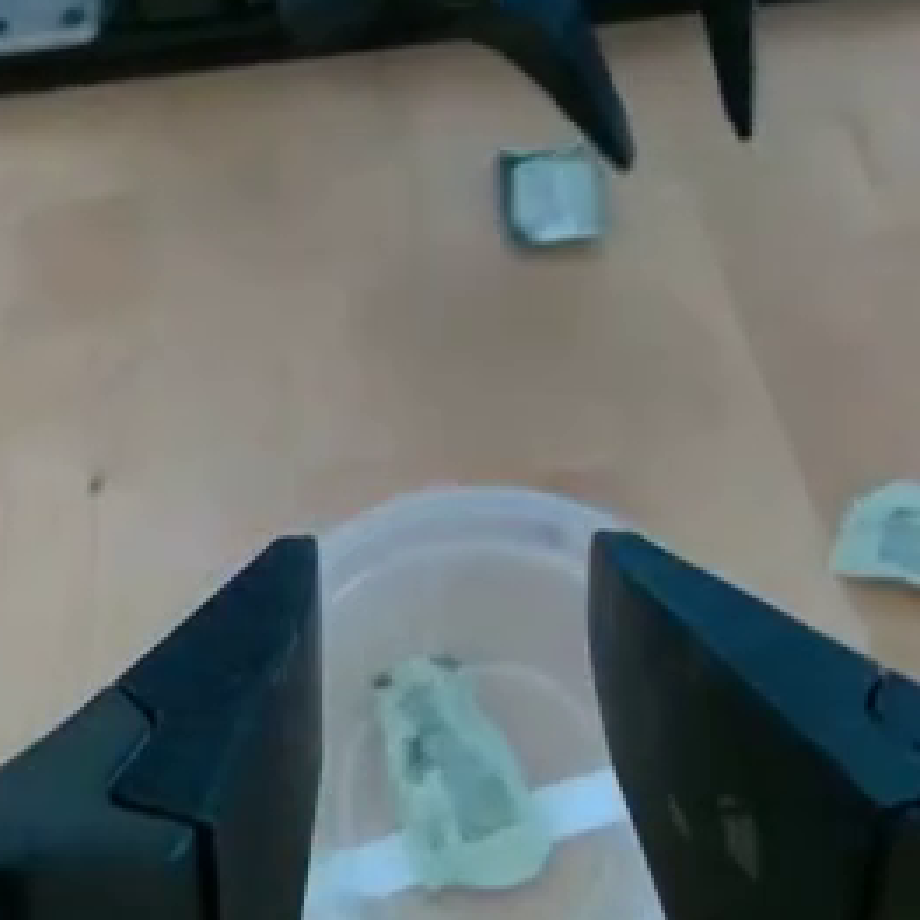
What does the sachet measure across? A rough figure will do.
=> 1 inch
Need the sachet's length. A rough figure will do.
=> 2 inches
Report the depth value at the cup. A rough figure will do.
=> 10 inches
